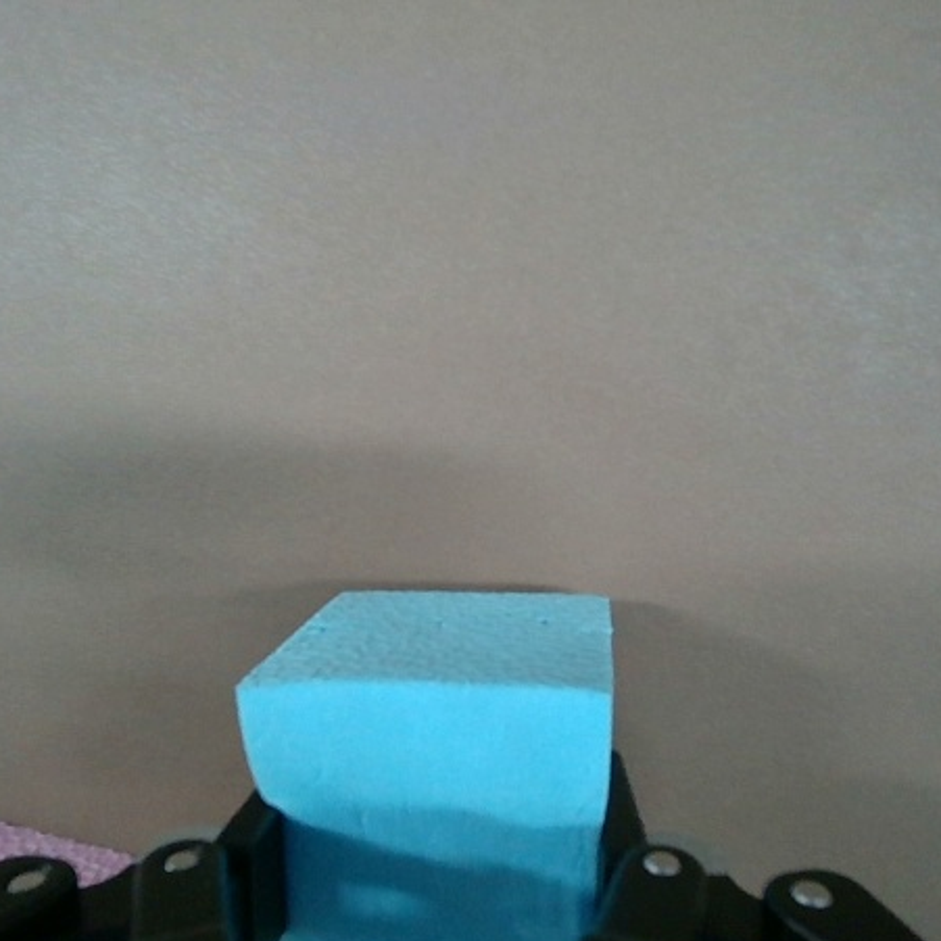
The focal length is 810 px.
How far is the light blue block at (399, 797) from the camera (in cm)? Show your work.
Real span ≈ 5.6 cm
Opposite edges: (263, 797), (606, 797)
Span in pixels = 606 - 263 = 343 px
Distance from the camera = focal length × real span / span in pixels = 810 × 5.6 / 343 = 13.2 cm
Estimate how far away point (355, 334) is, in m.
0.189
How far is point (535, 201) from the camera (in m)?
0.182
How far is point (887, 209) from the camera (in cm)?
17.5
